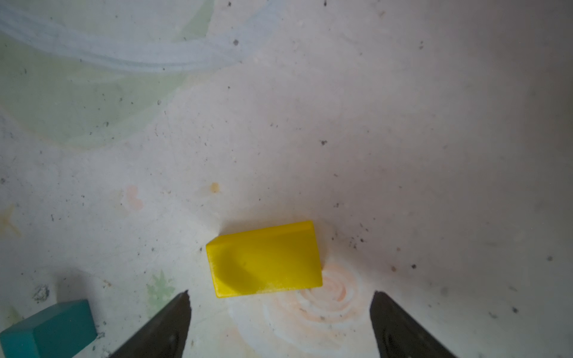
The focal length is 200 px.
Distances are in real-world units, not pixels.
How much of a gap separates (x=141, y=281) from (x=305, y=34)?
7.04 inches

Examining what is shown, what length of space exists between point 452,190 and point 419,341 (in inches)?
2.87

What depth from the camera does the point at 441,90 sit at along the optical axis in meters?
0.10

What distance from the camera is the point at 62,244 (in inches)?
5.85

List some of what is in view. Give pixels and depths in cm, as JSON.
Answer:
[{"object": "flat yellow block", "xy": [265, 259], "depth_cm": 10.7}]

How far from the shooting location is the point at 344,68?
0.345 ft

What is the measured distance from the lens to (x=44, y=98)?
0.14m

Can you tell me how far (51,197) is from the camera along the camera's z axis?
0.479 ft

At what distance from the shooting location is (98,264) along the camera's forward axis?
144 mm

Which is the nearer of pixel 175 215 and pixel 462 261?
pixel 462 261

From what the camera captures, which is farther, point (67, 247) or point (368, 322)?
point (67, 247)

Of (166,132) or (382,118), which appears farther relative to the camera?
(166,132)

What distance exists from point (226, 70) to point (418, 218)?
0.430ft

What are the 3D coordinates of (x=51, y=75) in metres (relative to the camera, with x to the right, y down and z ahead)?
(-0.155, -0.073, 0.136)

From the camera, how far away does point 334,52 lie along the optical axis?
0.10 m

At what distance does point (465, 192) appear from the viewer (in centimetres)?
10.1

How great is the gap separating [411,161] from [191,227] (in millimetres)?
133

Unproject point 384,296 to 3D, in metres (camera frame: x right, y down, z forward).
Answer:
(0.045, 0.044, 0.088)
